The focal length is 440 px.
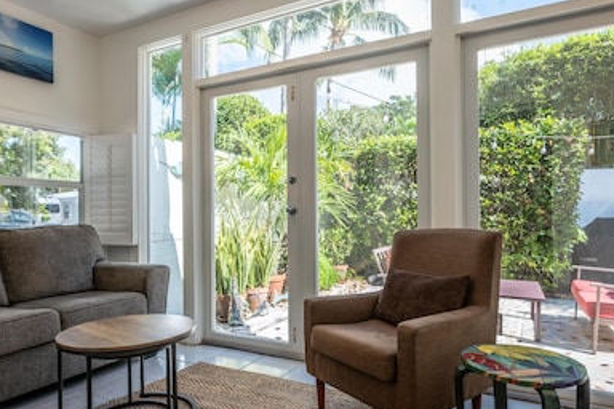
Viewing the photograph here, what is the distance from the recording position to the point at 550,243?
232 cm

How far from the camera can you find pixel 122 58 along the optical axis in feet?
12.6

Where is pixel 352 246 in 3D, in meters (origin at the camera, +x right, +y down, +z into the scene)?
(0.30, 0.28, 2.87)

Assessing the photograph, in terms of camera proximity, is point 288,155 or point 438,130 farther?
point 288,155

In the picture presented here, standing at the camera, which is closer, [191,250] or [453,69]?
[453,69]

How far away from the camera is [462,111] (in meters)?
2.50

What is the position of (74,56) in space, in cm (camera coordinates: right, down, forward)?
(-201, -127, 377)

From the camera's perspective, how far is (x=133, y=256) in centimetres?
369

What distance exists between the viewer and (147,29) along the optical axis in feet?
12.1

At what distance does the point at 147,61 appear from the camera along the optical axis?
3798 millimetres

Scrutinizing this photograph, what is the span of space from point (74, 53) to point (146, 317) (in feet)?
8.89

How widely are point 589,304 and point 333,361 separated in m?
1.36

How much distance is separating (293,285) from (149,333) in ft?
4.08

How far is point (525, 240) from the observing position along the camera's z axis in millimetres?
2382

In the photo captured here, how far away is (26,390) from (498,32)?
3.16 m

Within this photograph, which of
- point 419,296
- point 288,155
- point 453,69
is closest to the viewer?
point 419,296

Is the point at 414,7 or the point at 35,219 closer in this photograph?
the point at 414,7

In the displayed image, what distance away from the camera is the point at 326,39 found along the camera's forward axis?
2.95 metres

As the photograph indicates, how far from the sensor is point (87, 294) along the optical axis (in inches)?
114

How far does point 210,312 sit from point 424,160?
78.0 inches

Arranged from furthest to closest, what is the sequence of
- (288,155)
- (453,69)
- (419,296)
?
(288,155) > (453,69) > (419,296)

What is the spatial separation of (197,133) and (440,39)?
189 centimetres

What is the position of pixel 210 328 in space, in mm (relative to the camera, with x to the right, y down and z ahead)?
(-752, 964, 3385)
